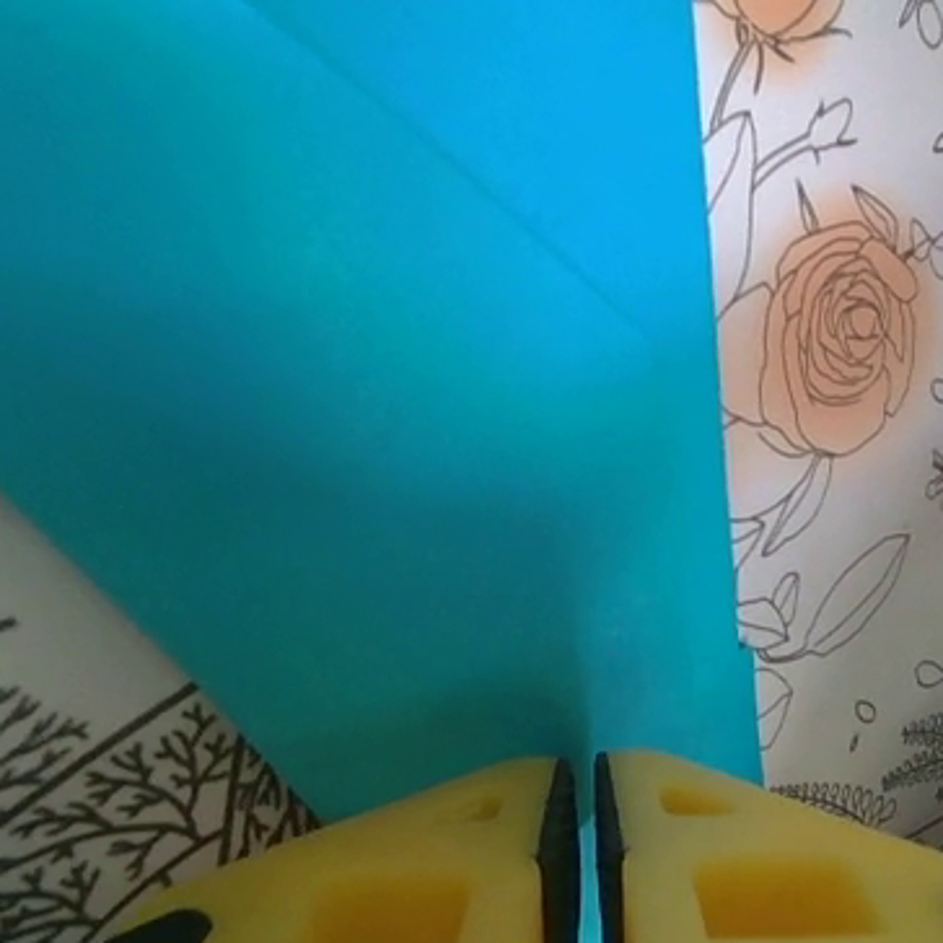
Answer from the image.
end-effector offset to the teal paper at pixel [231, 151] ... 2.5 cm to the left, 5.8 cm up and 0.2 cm forward
